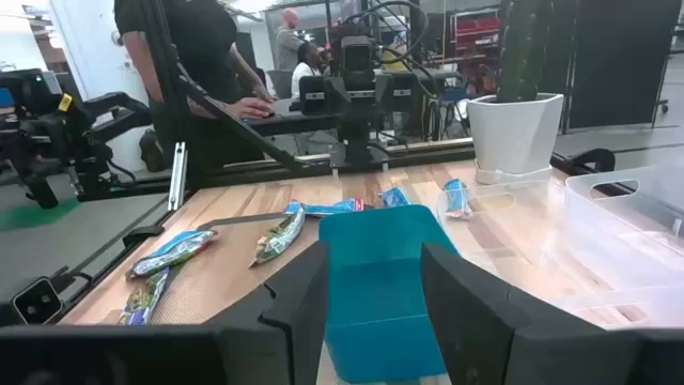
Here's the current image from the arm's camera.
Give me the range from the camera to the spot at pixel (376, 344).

roughly 250 mm

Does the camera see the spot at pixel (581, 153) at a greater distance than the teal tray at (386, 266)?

yes

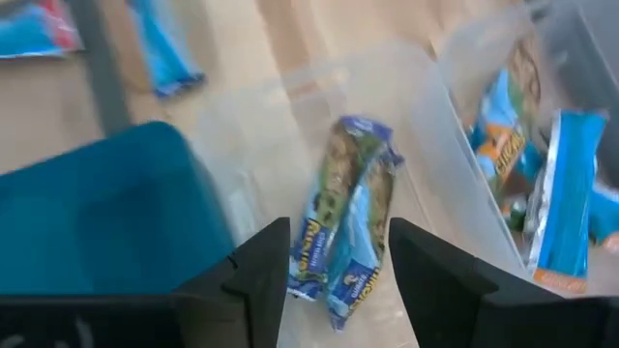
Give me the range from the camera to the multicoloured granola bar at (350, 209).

roughly 216 mm

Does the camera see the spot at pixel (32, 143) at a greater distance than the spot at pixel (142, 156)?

yes

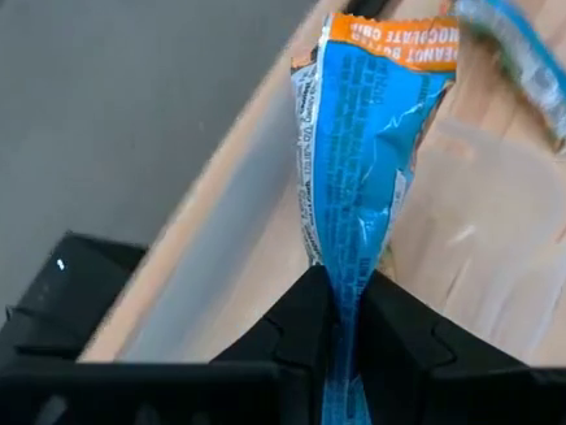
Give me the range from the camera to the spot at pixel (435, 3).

roughly 284 mm

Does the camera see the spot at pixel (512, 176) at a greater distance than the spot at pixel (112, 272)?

no

